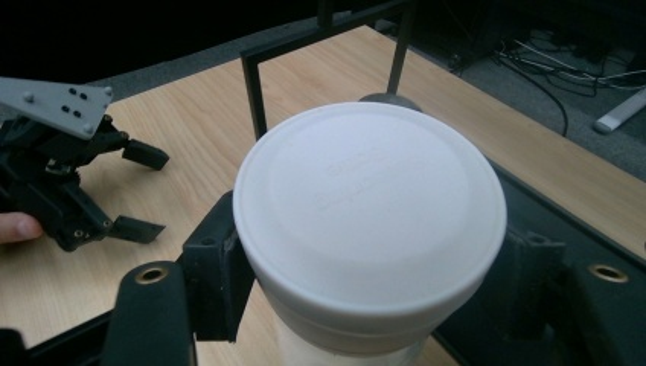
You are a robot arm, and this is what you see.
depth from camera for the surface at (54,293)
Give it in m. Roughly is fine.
I'd estimate 0.25 m.

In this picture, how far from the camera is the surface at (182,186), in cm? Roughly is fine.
I'd say 33 cm.

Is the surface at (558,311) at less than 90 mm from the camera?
yes

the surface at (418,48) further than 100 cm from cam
yes

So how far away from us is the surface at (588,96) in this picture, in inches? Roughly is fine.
Approximately 66 in.

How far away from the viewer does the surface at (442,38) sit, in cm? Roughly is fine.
Maybe 174 cm.

